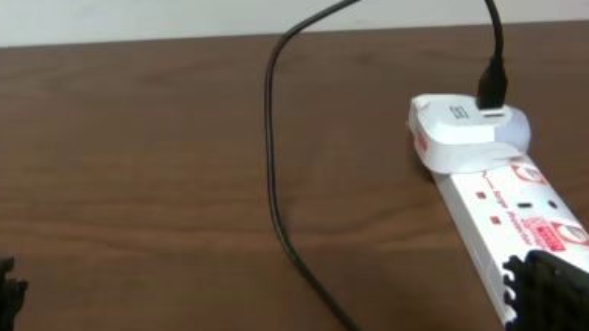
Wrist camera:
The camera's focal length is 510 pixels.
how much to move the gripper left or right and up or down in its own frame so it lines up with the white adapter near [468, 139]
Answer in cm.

Move 13.9 centimetres right and 7.6 centimetres down.

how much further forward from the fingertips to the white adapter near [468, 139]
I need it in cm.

About 22.2 centimetres.

